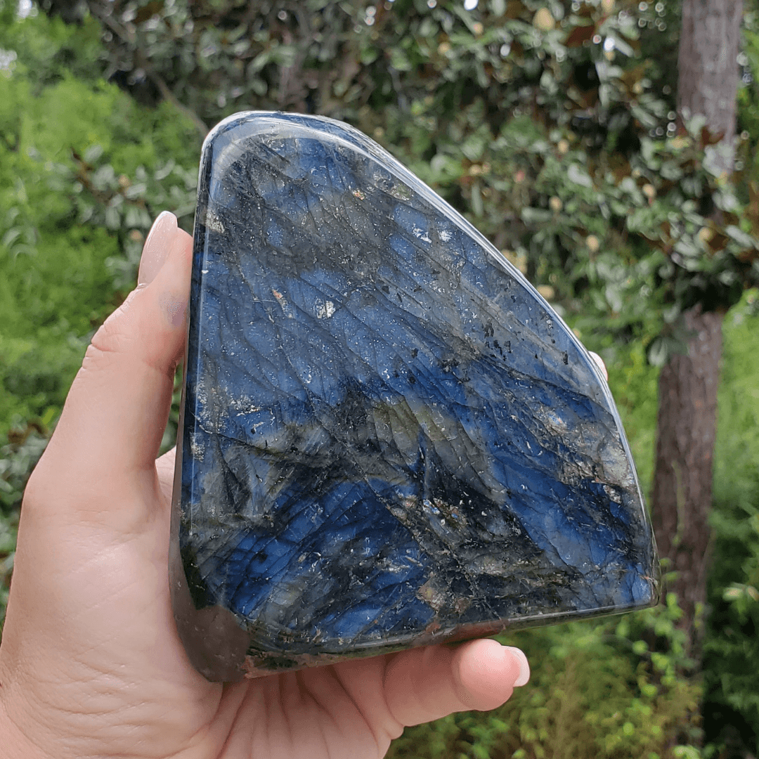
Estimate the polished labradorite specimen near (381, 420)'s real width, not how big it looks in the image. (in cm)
To fit around the polished labradorite specimen near (381, 420), the fingers should spread 9.1 cm.

